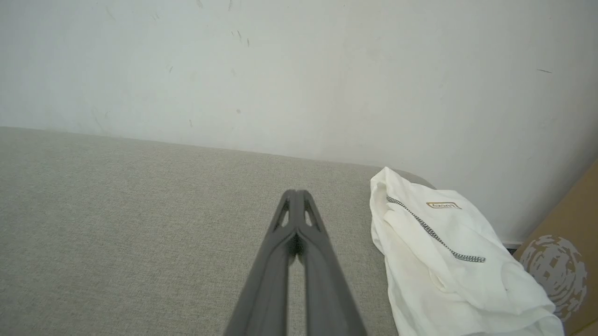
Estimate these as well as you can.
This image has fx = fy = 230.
Which of pixel (543,246) and pixel (143,268) is at the front, depth-wise?
Answer:
That would be pixel (143,268).
Say whether pixel (73,263) sits closer to the lens than pixel (530,27) does. Write 1 for yes and 0 for no.
Answer:
1
distance from camera to pixel (292,68) in m? No need to be exact.
Answer:
It's roughly 0.50m from the lens.
